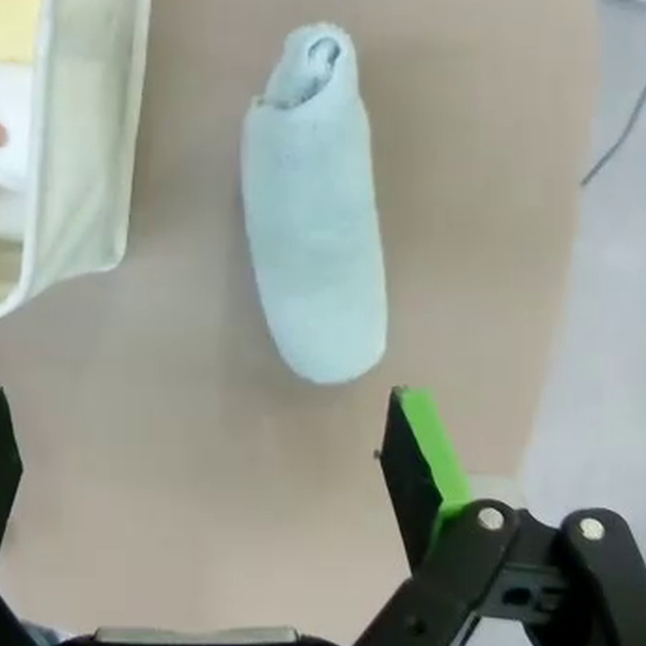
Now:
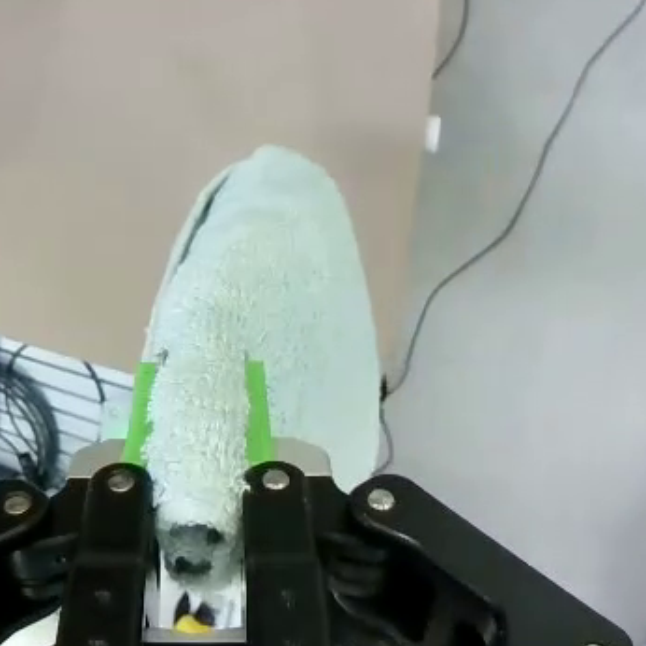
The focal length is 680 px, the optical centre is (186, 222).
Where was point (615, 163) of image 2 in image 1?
[591, 296]
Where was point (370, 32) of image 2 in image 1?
[485, 357]
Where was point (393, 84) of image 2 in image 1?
[501, 410]
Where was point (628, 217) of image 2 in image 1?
[601, 347]
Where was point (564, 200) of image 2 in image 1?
hidden
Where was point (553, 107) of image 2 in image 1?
hidden
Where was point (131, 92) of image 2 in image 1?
[197, 406]
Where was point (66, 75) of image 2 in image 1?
[112, 377]
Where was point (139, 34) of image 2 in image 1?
[209, 342]
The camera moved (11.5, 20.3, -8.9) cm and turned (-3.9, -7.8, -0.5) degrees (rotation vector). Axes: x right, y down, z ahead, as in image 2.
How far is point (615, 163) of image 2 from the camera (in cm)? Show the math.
Match in image 1: (591, 296)
Lens distortion: too large to triangulate
Estimated depth ≈ 119.9 cm
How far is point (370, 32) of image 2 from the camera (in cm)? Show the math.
Match in image 1: (485, 357)
Lens distortion: too large to triangulate
Estimated depth ≈ 47.6 cm
